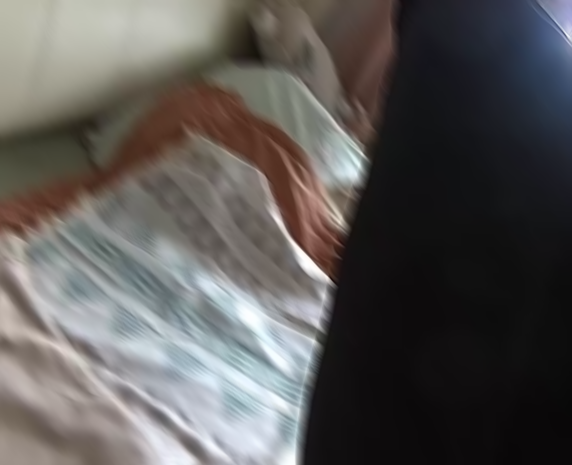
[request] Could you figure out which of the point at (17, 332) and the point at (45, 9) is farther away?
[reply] point at (45, 9)
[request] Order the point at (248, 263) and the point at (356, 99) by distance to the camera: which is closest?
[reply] point at (248, 263)
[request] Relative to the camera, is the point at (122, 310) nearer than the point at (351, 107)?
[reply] yes
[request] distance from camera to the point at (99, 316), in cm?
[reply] 54.7
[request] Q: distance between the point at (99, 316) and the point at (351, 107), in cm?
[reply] 112.5
